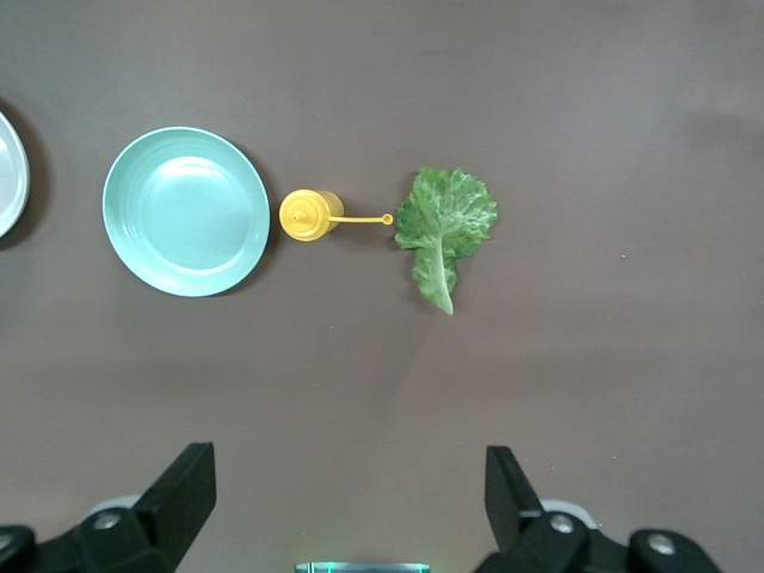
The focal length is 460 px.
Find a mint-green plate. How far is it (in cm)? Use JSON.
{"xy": [186, 215], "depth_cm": 56.3}
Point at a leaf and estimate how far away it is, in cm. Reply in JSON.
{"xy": [447, 217], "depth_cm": 55.0}
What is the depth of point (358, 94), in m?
0.541
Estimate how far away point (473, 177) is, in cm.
55.4
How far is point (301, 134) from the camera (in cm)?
55.0
